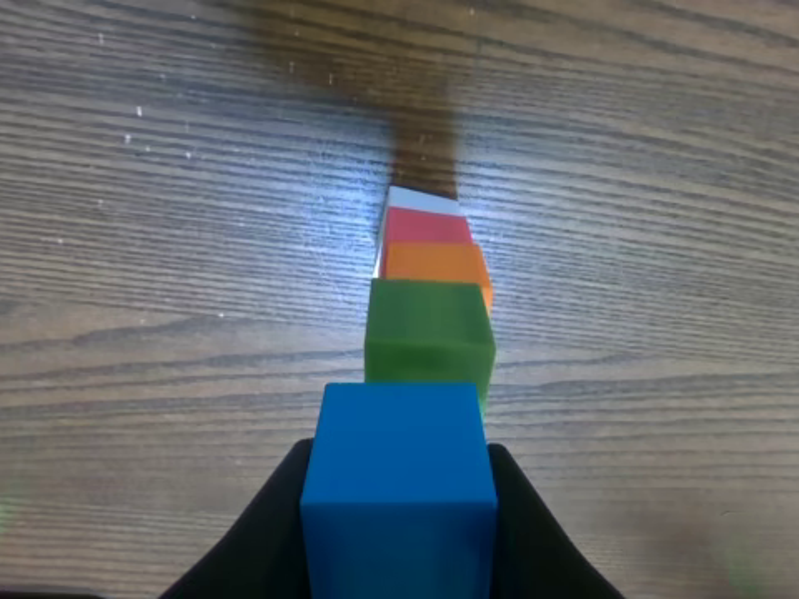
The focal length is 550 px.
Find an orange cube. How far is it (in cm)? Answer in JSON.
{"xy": [418, 260], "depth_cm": 14.0}
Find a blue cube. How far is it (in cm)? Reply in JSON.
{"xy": [400, 499], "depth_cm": 7.4}
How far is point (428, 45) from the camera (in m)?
0.17
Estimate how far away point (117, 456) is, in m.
0.26
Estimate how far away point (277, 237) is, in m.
0.21
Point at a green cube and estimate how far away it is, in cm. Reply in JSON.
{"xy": [430, 340], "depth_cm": 10.6}
